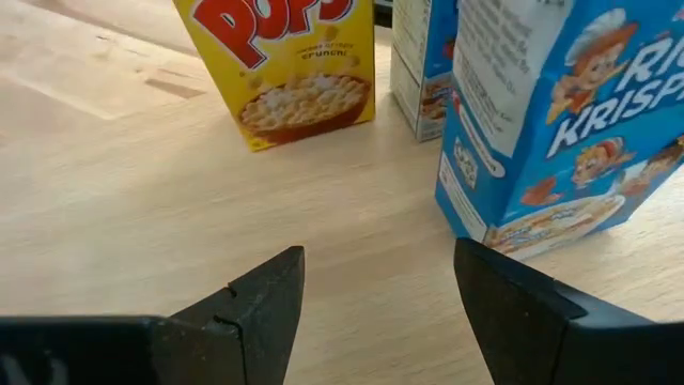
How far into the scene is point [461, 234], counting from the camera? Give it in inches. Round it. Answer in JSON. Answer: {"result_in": 6}
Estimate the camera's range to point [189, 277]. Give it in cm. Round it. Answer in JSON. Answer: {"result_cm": 16}
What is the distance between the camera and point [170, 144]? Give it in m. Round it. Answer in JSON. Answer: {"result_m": 0.20}
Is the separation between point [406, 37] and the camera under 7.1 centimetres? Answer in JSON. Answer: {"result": false}
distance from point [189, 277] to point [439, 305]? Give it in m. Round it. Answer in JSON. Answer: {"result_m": 0.11}
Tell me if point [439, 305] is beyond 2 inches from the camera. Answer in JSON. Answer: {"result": true}
